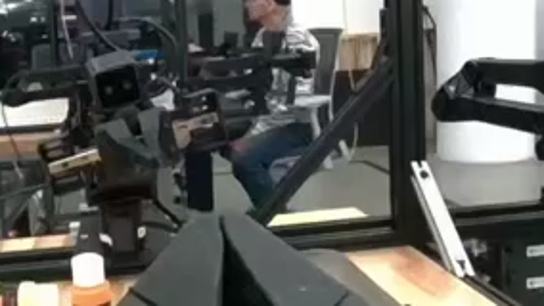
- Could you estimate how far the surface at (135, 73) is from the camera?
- 59.2 centimetres
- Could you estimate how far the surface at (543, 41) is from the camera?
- 467.1 centimetres
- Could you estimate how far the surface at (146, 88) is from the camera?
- 61.6 centimetres
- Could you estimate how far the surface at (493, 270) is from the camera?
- 84.6 centimetres
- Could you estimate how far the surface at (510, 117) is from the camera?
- 85.2 centimetres
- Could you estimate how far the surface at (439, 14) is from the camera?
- 454.0 centimetres
